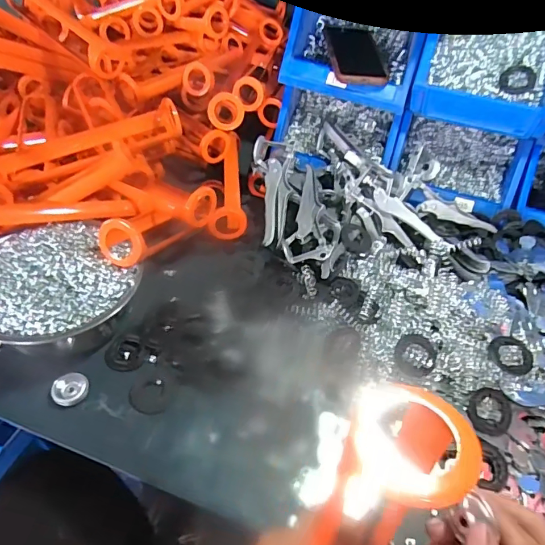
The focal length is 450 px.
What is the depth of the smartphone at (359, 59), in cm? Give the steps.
Edge pixels: (325, 26), (386, 84)
Physical size across the line of sight ≈ 13.0 cm
Size in pixels = sqrt((386 - 325)^2 + (84 - 26)^2) = 84 px
Depth = focal length * physical size / size in pixels = 450 * 13.0 / 84 = 69.6 cm
